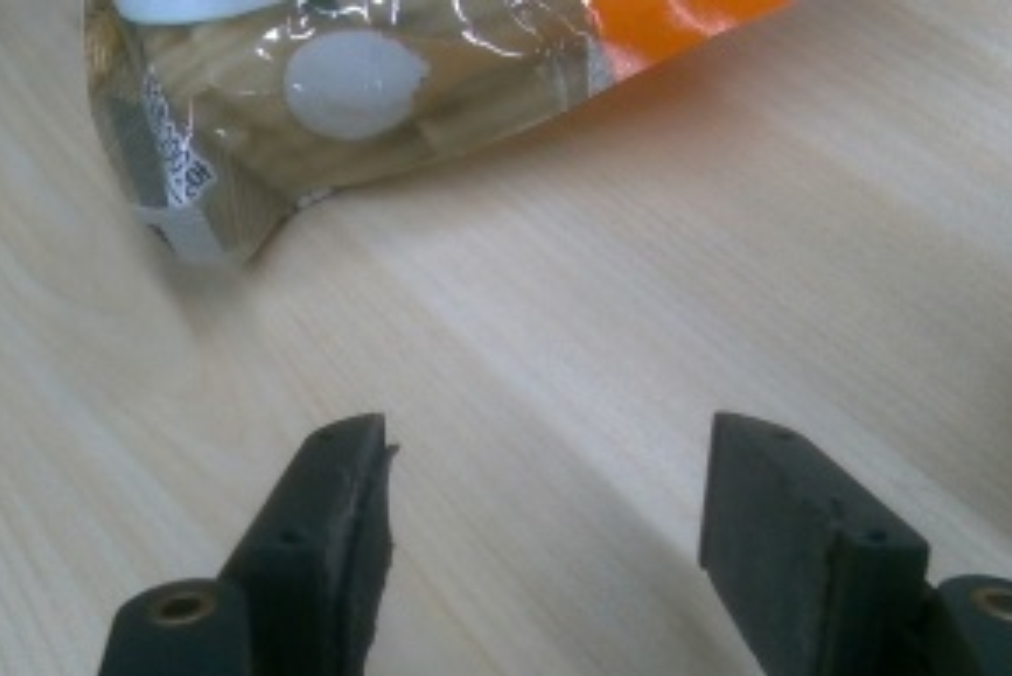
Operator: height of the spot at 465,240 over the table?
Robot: 0.000 metres.
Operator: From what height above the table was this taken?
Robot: 0.131 metres.
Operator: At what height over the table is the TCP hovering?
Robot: 0.025 metres.
